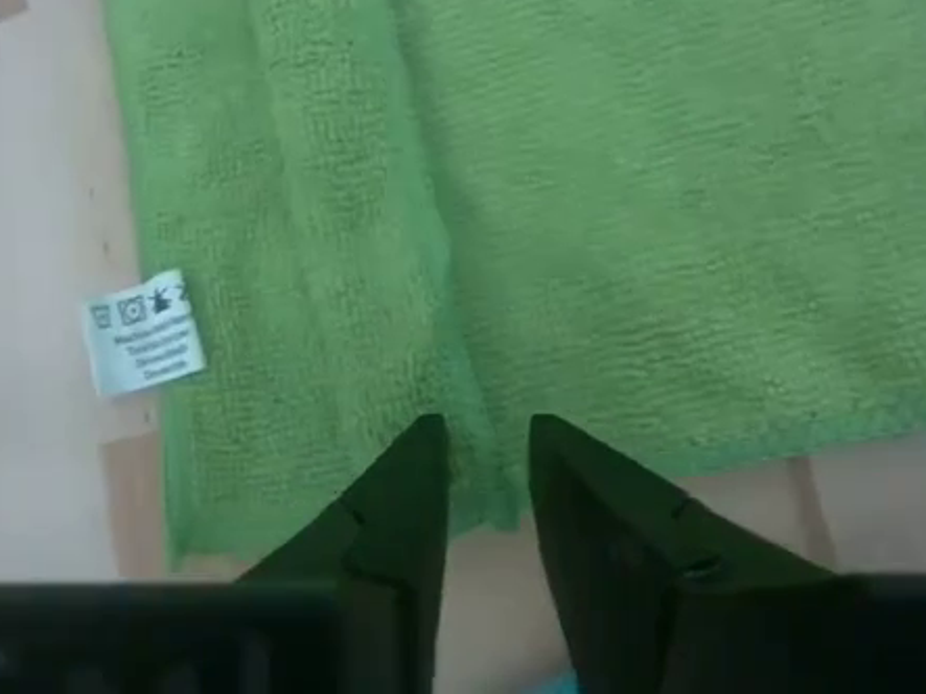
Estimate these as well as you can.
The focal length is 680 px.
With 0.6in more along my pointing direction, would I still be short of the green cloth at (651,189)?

Yes.

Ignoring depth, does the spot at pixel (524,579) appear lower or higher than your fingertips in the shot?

In the shot, the spot at pixel (524,579) appears lower than the fingertips.

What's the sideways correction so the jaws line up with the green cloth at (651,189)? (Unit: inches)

It comes to 1.2in right.

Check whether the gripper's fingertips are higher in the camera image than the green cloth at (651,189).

No.

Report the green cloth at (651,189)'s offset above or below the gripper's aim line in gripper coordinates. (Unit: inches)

The gripper should go 1.4in up.

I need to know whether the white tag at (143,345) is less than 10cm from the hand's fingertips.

Yes.

